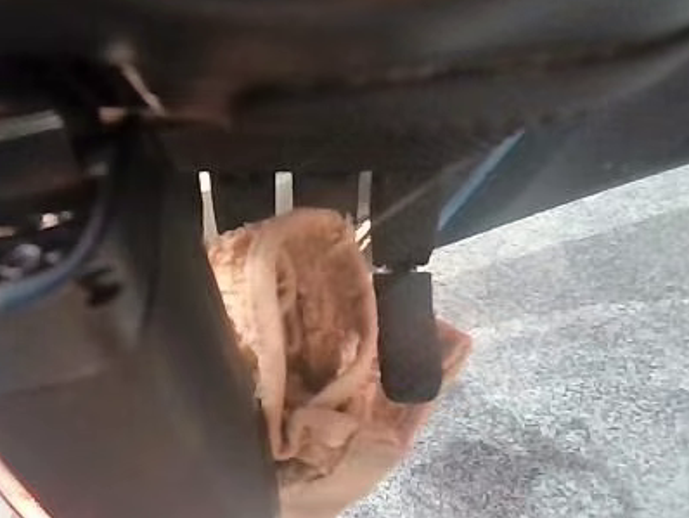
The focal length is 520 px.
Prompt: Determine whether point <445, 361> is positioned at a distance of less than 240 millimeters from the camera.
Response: Yes.

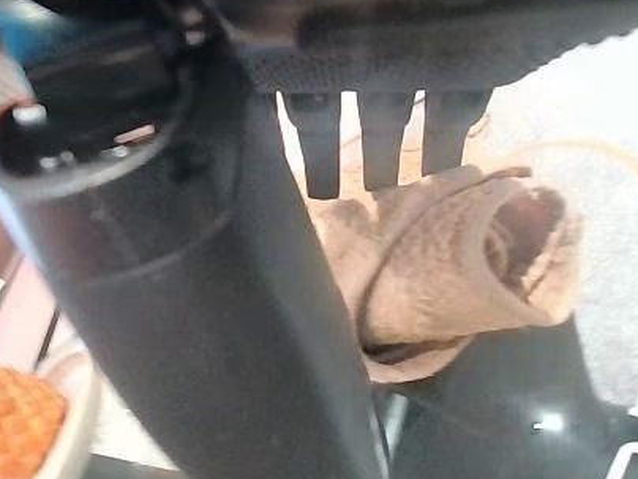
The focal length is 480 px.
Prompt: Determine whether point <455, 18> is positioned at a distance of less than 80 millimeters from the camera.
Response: Yes.

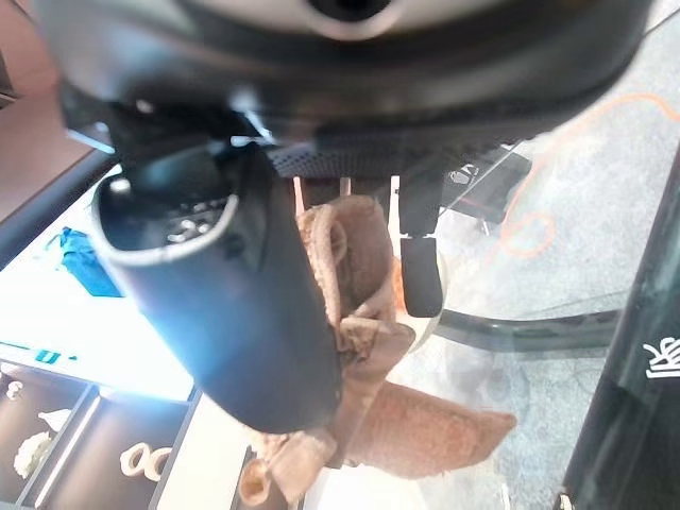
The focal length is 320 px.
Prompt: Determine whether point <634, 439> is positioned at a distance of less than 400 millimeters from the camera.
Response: Yes.

